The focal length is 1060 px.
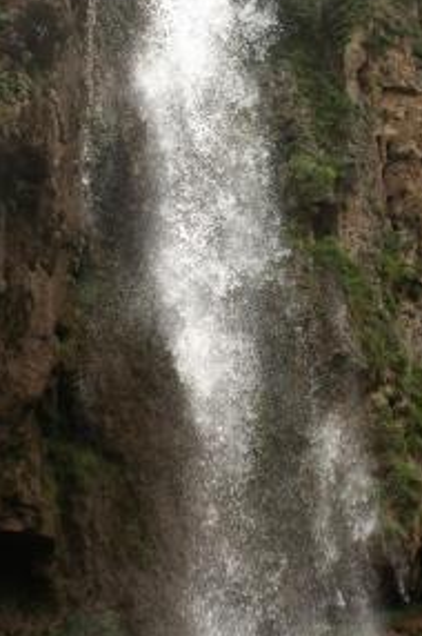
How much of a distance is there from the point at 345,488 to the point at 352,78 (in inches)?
405

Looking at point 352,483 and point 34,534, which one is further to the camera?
point 352,483

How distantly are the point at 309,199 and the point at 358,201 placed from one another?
1.73 meters

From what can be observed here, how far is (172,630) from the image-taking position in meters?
16.4

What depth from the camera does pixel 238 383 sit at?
18.7m

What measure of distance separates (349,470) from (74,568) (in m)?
5.34

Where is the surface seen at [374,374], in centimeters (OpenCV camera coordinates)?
(318, 109, 2076)

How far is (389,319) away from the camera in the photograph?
22.4 meters

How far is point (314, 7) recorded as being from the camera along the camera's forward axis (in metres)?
25.9

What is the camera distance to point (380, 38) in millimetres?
25154

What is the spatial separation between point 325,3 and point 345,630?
1537 centimetres

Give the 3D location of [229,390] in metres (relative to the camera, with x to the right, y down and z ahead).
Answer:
(0.33, 1.24, 18.56)

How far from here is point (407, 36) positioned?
2564cm

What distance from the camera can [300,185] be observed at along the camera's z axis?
2198 centimetres

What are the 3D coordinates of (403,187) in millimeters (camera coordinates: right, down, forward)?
(4451, -3016, 24395)

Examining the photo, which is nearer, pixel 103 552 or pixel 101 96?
pixel 103 552

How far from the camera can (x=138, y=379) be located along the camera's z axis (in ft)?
59.7

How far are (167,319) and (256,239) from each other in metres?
3.09

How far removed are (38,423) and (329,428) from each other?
207 inches

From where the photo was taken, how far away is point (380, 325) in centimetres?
2192
